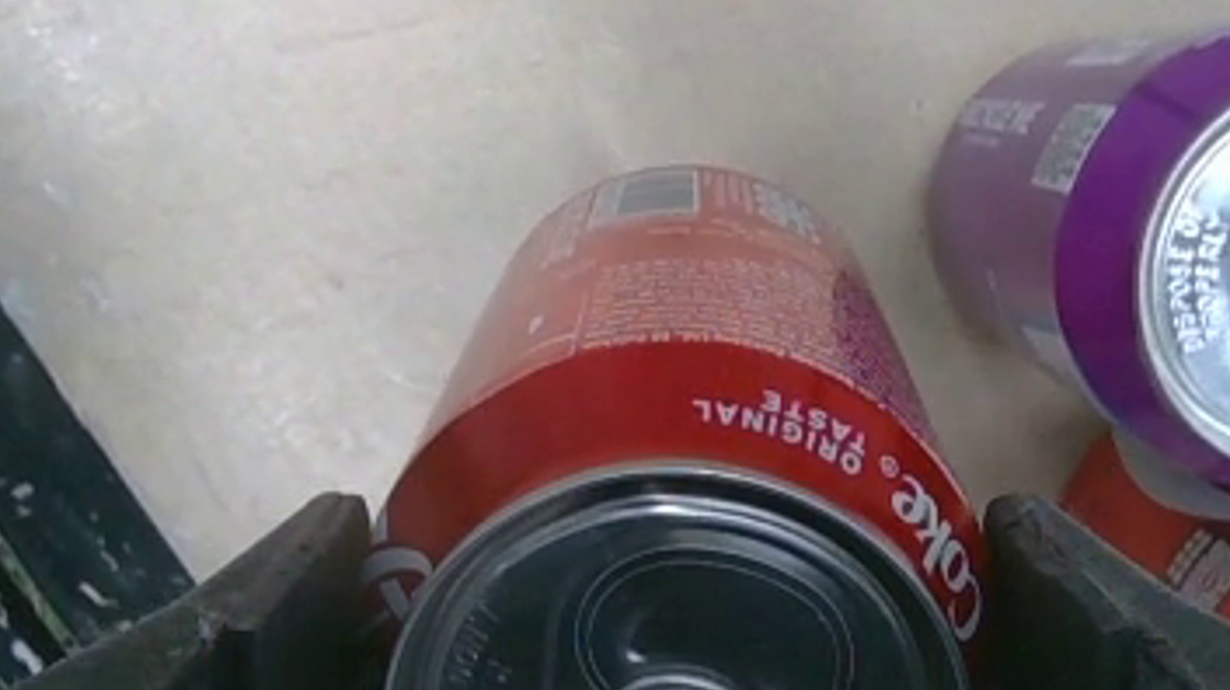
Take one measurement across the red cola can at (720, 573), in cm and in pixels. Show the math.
True size ~ 5.8 cm
Edge pixels: (371, 573), (980, 573)
Size in the image = 980 - 371 = 609 px
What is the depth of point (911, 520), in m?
0.123
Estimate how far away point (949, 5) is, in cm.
27.5
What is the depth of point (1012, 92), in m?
0.246
